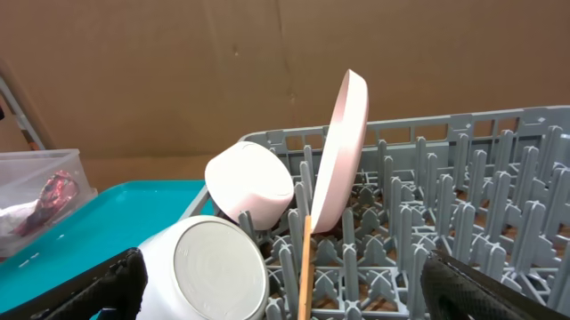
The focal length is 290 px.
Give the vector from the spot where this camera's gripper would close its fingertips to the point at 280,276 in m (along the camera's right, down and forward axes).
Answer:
(-0.002, 0.091, 0.212)

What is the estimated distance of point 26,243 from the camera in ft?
1.514

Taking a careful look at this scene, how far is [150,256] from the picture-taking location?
0.204 metres

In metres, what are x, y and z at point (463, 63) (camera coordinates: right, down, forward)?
(0.311, -0.164, 0.492)

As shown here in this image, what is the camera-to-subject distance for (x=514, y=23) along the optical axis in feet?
1.484

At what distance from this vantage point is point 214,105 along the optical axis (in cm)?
65.3

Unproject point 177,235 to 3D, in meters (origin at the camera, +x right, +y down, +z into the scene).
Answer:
(-0.077, 0.056, 0.212)

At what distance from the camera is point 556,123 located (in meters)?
0.390

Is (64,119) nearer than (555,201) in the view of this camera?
No

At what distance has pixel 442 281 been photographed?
84mm

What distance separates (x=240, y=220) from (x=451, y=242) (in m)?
0.233

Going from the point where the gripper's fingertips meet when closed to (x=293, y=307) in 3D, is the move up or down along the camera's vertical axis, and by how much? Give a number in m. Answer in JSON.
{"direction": "down", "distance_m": 0.104}

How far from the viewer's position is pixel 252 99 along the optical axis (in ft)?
2.035

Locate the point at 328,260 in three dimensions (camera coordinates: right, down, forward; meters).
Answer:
(0.052, 0.116, 0.328)

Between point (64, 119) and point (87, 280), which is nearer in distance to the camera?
point (87, 280)

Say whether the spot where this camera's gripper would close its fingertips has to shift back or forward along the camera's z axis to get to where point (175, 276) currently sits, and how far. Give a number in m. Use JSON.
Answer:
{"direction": "forward", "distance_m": 0.096}

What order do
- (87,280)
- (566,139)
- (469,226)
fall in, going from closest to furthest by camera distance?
(87,280) < (469,226) < (566,139)

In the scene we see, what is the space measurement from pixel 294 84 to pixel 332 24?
0.130 m

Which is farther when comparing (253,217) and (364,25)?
(364,25)

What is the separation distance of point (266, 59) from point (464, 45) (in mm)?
349

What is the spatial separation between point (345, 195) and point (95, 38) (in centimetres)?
71.0

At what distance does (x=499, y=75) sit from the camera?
0.488 metres

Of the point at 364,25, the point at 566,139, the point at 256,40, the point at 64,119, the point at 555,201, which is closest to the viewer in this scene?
the point at 555,201

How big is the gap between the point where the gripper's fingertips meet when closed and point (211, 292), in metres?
0.128

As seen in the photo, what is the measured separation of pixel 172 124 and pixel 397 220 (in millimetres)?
576

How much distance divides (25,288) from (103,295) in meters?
0.437

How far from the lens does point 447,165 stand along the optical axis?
0.439 meters
